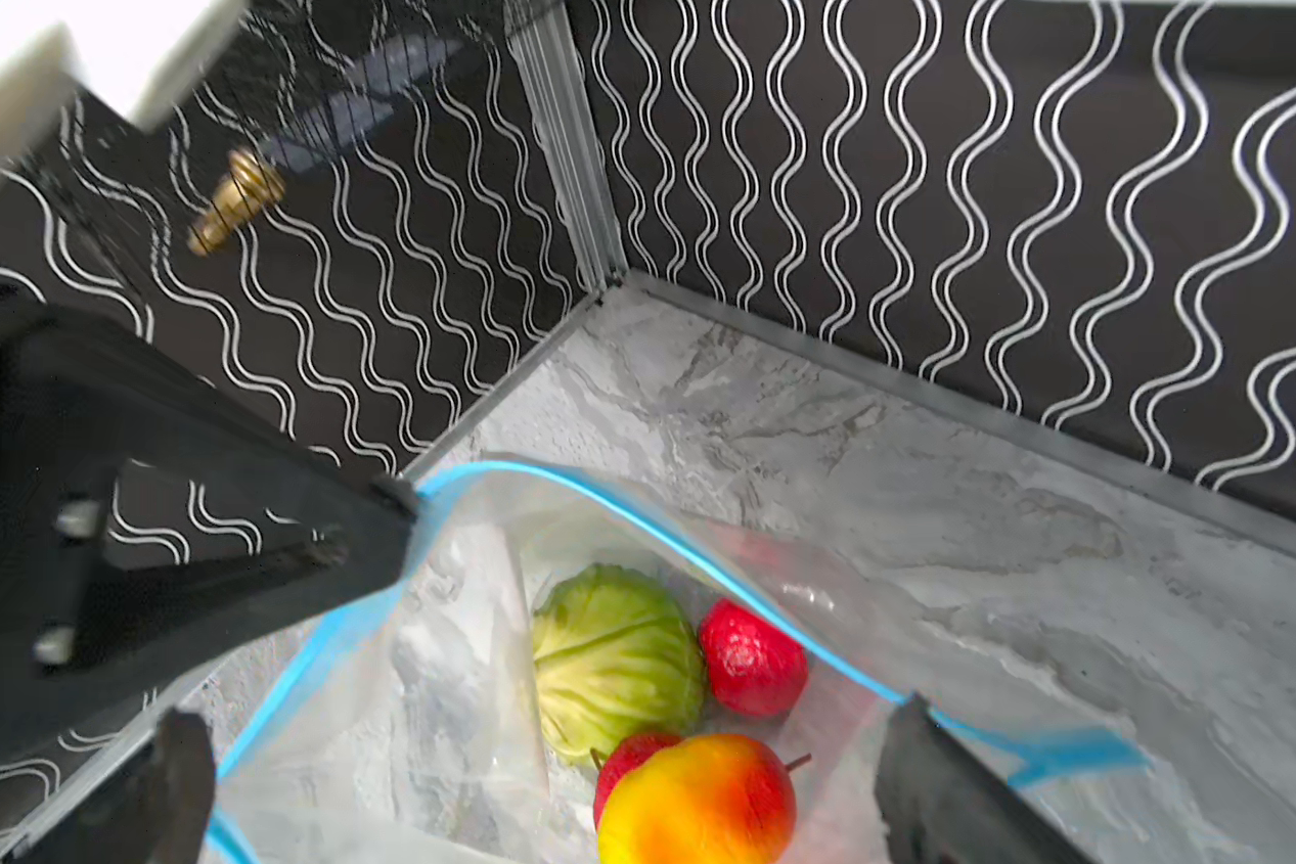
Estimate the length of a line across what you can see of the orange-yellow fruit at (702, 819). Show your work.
Real span ≈ 7.9 cm
Edges: (599, 858), (791, 786)
Apparent span = √((791 − 599)² + (858 − 786)²) = 205 px
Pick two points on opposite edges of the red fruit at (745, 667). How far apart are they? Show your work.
Real span ≈ 4.6 cm
Edges: (722, 705), (771, 626)
Apparent span = √((771 − 722)² + (705 − 626)²) = 93 px
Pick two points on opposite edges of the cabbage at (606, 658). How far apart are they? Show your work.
Real span ≈ 8.4 cm
Edges: (536, 679), (693, 634)
Apparent span = √((693 − 536)² + (679 − 634)²) = 163 px
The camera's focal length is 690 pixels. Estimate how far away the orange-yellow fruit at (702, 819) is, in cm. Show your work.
Distance = focal length × real span ÷ apparent span = 690 × 7.9 ÷ 205 = 26.6 cm
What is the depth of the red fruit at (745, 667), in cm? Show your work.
Distance = focal length × real span ÷ apparent span = 690 × 4.6 ÷ 93 = 34.1 cm
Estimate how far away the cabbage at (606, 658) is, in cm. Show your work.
Distance = focal length × real span ÷ apparent span = 690 × 8.4 ÷ 163 = 35.6 cm
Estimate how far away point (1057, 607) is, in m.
0.373
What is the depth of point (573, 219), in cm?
69.2
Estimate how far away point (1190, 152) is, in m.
0.335
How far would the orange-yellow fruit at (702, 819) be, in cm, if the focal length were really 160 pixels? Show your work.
Distance = focal length × real span ÷ apparent span = 160 × 7.9 ÷ 205 = 6.2 cm
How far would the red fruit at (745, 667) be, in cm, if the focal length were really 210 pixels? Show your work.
Distance = focal length × real span ÷ apparent span = 210 × 4.6 ÷ 93 = 10.4 cm
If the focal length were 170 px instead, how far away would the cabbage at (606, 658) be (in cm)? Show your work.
Distance = focal length × real span ÷ apparent span = 170 × 8.4 ÷ 163 = 8.8 cm
